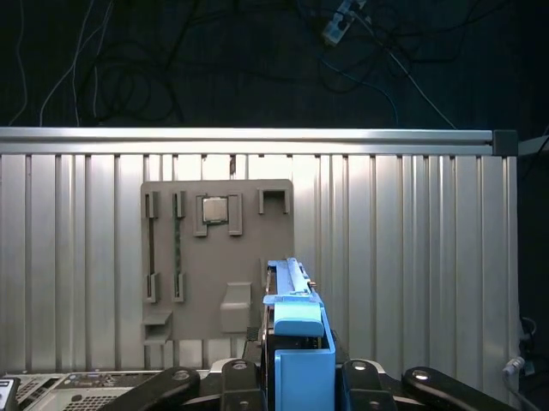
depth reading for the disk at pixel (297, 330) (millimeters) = 118
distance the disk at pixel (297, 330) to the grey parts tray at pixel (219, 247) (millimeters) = 355
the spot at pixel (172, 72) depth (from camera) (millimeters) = 1270
